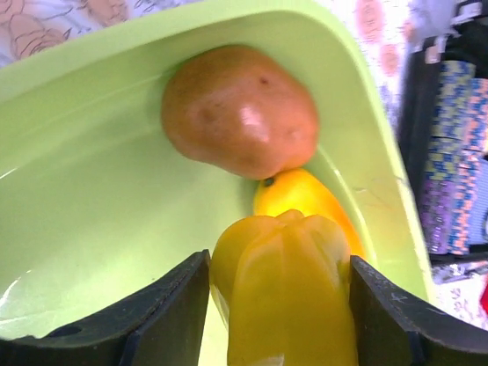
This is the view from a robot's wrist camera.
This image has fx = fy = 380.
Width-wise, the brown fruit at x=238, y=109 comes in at 86 mm.
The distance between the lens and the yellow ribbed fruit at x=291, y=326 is 111 mm.
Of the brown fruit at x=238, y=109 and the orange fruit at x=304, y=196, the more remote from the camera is the orange fruit.
